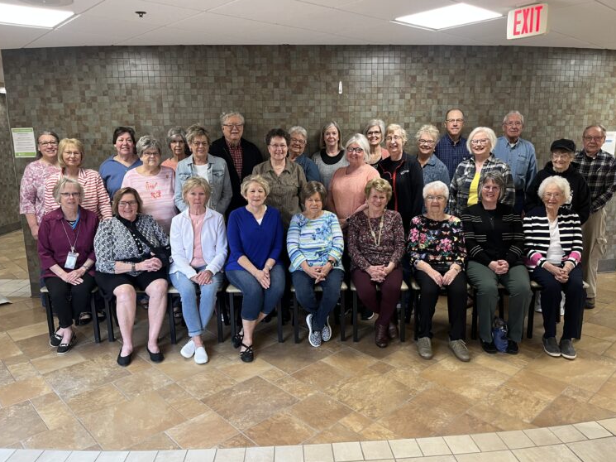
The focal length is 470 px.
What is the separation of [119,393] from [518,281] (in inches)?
112

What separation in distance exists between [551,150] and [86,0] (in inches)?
142

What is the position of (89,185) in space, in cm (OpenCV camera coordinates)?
(-182, -38, 390)

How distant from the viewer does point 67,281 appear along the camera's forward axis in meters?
3.50

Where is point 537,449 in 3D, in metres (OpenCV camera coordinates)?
(1.15, 1.10, 2.33)

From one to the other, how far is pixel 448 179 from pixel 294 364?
7.09 feet

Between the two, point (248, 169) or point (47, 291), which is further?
point (248, 169)

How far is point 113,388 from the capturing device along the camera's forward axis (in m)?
3.01

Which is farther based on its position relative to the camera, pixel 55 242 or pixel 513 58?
pixel 513 58

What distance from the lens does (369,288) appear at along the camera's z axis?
3.48 metres

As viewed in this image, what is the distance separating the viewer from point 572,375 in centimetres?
311

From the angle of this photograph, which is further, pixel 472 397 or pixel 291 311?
pixel 291 311

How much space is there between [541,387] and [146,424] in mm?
2402

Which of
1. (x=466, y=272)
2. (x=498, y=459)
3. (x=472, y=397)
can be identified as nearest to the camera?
(x=498, y=459)

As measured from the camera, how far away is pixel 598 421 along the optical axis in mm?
2579

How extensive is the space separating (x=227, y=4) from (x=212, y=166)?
127 centimetres

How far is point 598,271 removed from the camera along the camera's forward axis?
17.8 feet

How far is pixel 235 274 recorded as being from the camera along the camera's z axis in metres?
3.46

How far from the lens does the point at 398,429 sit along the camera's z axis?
2541 mm

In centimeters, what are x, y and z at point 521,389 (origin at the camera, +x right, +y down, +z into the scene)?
(134, 100, 293)

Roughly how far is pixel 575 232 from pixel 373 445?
2309 millimetres

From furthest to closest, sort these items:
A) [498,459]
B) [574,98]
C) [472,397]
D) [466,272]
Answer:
[574,98]
[466,272]
[472,397]
[498,459]

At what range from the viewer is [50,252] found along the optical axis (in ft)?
11.6
